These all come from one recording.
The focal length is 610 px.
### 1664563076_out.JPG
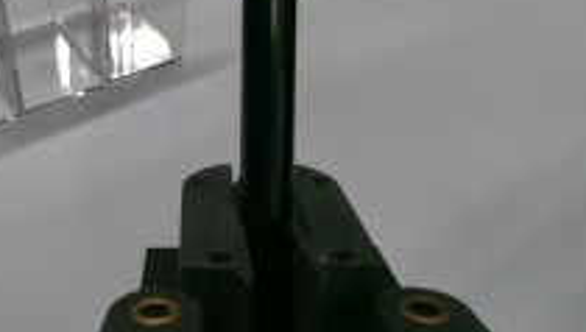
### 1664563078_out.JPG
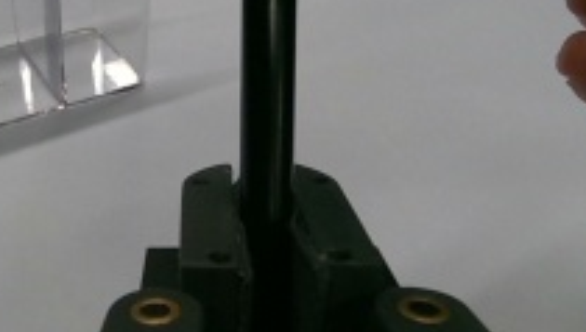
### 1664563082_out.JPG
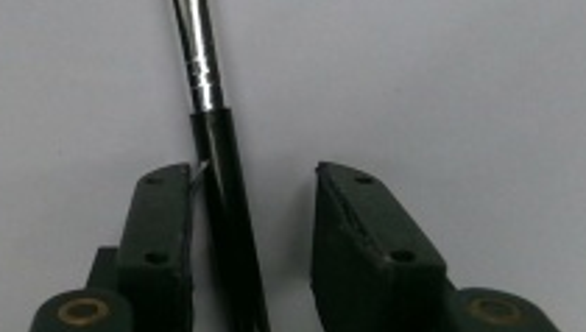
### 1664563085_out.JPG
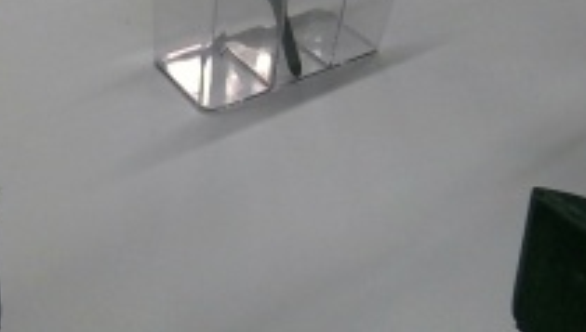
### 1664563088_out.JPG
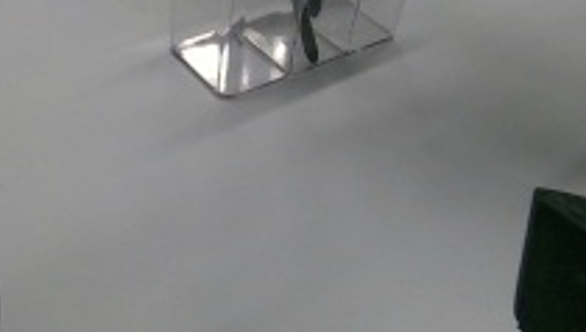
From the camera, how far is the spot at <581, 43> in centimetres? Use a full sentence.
The depth of the spot at <581, 43> is 40.2cm.
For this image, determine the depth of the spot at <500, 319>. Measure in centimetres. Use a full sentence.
The spot at <500, 319> appears at a camera distance of 24.3cm.
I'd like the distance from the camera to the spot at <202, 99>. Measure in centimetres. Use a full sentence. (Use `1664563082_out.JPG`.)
The spot at <202, 99> has a depth from the camera of 10.9cm.
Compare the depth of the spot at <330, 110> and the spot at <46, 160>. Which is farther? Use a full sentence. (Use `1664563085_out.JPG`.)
Between the spot at <330, 110> and the spot at <46, 160>, the one lying at greater depth is the spot at <330, 110>.
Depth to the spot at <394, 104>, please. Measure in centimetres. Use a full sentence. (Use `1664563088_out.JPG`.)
The depth of the spot at <394, 104> is 33.2cm.
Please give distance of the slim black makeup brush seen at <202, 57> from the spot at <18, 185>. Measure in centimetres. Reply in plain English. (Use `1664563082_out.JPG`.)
Straight-line distance, the slim black makeup brush seen at <202, 57> to the spot at <18, 185>: 4.1cm.
